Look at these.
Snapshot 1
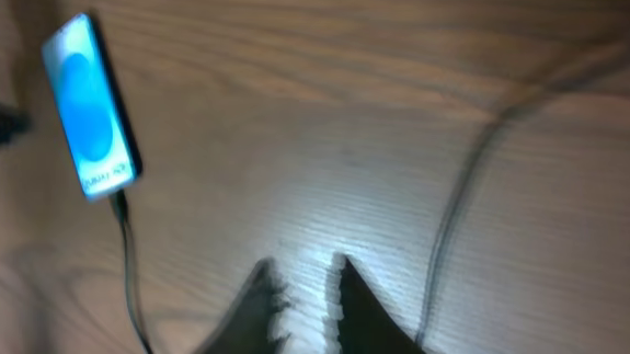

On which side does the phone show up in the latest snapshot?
Left.
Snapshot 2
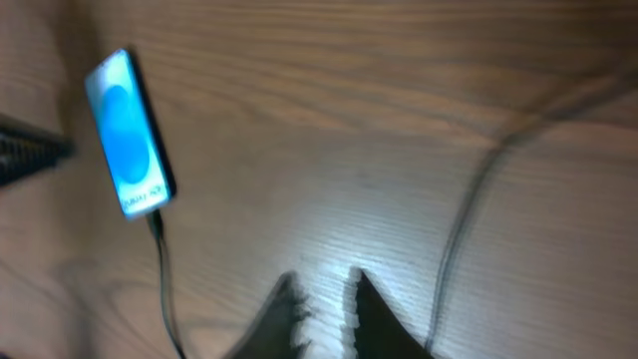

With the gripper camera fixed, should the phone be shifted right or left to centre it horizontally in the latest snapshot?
Right.
